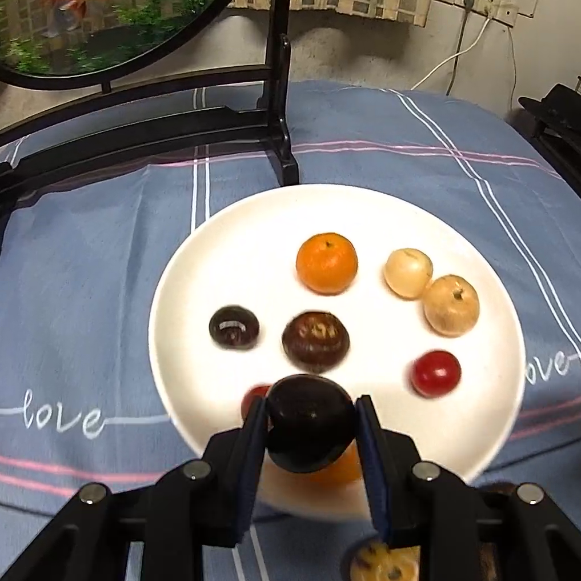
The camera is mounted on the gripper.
If the brownish-yellow fruit at 451,301 and the orange fruit at 327,257 swapped places, which way would the orange fruit at 327,257 have to move across the image, right or left?
1: left
2: right
Answer: 2: right
If the photo were rotated 90 degrees clockwise, would the orange fruit at 327,257 appear below or above the brownish-yellow fruit at 451,301?
1: below
2: above
Answer: 2: above
